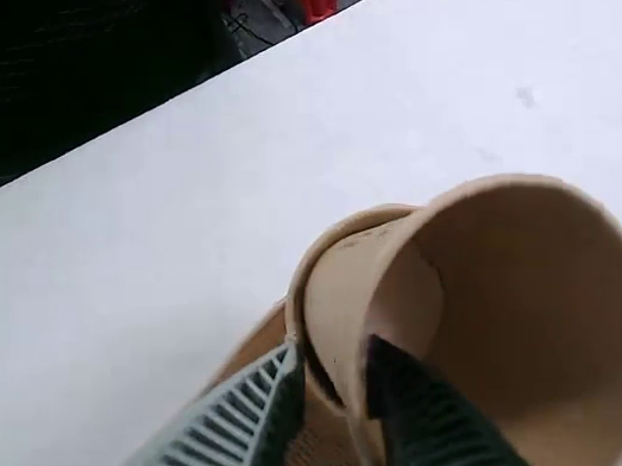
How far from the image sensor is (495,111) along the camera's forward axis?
1.298ft

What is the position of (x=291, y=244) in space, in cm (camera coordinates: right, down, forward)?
(-1.3, 0.8, 37.1)

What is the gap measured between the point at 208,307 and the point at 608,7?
38.4 cm

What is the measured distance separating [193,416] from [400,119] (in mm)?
335

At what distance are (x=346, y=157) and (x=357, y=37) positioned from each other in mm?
110

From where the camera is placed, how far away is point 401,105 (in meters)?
0.406

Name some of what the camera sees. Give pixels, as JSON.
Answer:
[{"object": "paper cup", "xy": [525, 321]}]

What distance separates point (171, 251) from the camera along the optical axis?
378 mm

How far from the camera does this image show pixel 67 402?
1.137ft

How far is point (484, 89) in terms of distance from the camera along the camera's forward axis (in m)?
0.404

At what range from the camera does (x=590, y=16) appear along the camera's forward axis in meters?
0.421

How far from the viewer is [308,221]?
0.376 meters

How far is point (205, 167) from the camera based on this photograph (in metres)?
0.401

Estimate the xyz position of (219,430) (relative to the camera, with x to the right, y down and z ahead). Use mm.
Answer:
(-17, 36, 98)

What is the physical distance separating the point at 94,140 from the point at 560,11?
37.8cm
